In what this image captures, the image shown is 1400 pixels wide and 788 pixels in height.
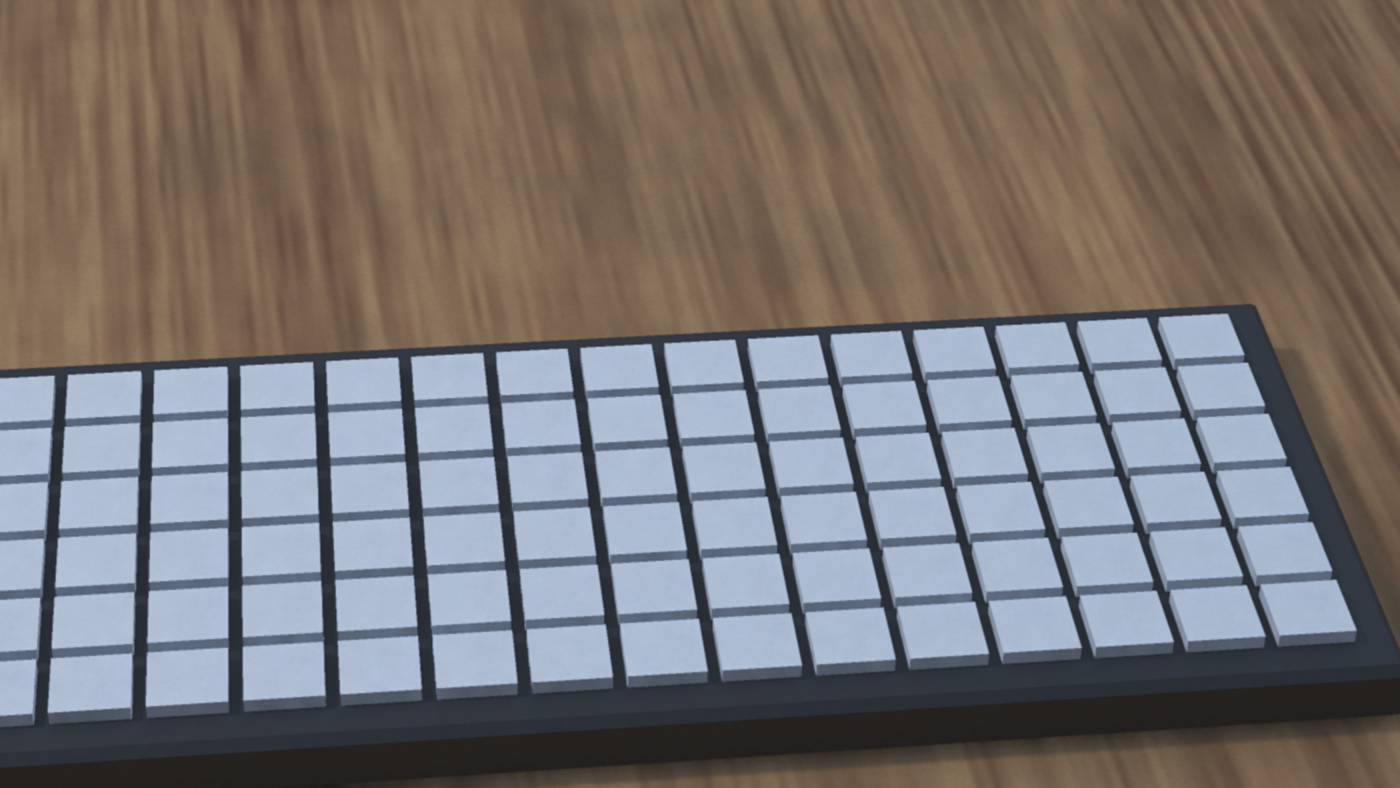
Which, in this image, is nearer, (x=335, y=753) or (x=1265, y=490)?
(x=335, y=753)

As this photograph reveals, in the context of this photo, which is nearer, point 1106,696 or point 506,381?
point 1106,696

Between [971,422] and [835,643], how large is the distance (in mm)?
81

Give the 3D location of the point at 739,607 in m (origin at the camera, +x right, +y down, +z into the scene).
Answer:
(0.008, 0.044, 0.690)

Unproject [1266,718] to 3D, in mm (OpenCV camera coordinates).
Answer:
(115, 66, 686)

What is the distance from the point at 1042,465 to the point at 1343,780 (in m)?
0.10

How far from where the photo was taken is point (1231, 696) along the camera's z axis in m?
0.68

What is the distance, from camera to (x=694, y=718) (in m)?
0.67

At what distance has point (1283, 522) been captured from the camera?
0.72 m

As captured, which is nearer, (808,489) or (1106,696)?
(1106,696)

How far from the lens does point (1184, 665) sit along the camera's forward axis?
0.68m

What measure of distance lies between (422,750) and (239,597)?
5.7 centimetres

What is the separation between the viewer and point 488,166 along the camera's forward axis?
85.0cm

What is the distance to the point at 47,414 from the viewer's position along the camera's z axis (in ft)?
2.42

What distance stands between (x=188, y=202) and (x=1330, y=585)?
304mm

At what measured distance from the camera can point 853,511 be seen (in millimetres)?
715

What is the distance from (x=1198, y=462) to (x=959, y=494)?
54mm

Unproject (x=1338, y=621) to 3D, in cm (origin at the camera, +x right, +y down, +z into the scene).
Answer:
(13.0, 4.6, 69.0)

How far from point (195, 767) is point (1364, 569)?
246mm

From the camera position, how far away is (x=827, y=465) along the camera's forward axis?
72.8 centimetres

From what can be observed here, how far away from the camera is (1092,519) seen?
715mm
